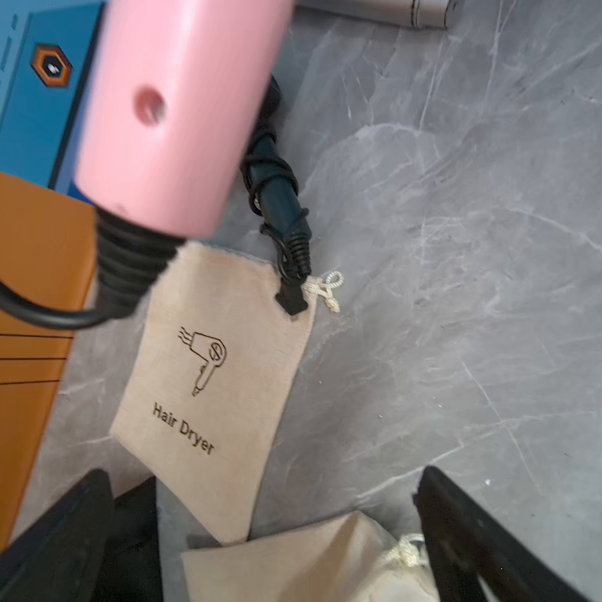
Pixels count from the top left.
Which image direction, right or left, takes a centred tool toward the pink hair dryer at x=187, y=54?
Left.
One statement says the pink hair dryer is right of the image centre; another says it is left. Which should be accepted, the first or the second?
The second.
